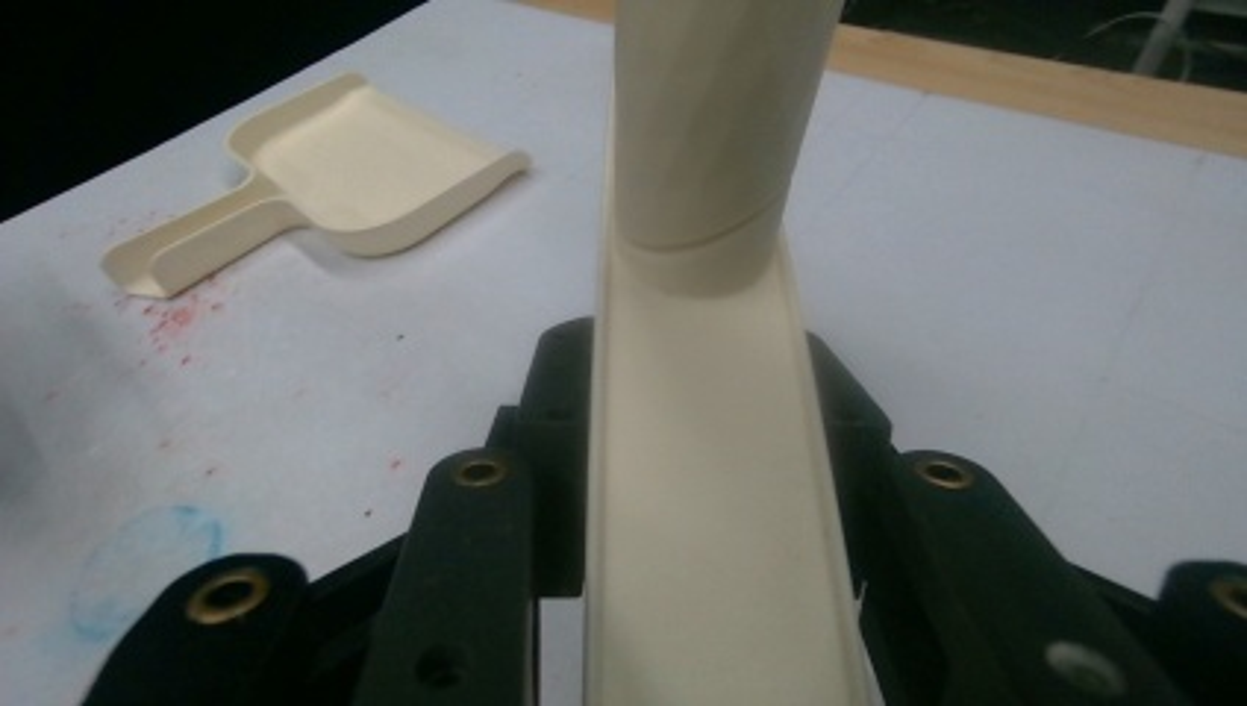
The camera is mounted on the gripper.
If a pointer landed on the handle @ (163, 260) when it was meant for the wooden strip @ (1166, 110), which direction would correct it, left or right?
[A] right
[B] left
A
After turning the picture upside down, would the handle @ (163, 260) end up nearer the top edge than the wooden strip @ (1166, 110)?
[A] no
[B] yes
B
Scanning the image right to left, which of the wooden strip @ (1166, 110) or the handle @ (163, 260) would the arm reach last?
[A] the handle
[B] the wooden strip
A
